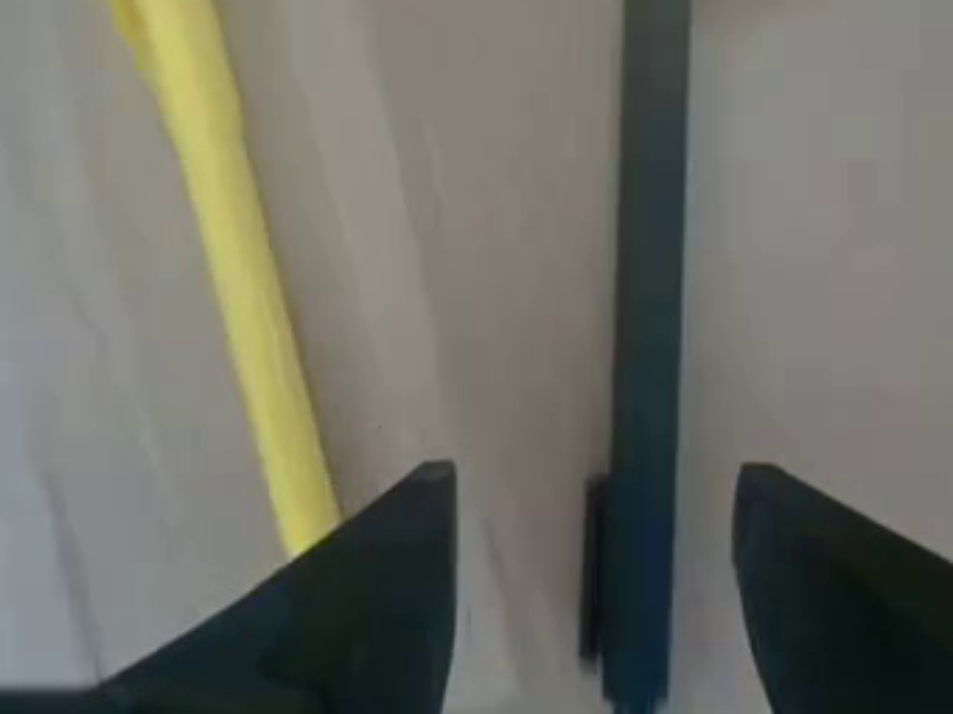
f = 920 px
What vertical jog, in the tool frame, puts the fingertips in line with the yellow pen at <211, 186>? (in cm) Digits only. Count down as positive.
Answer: -3.0
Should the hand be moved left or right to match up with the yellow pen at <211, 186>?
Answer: left
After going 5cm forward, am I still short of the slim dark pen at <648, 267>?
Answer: No.
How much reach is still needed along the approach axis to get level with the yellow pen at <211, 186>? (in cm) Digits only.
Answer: 4.5
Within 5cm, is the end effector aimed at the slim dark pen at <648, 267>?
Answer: Yes.
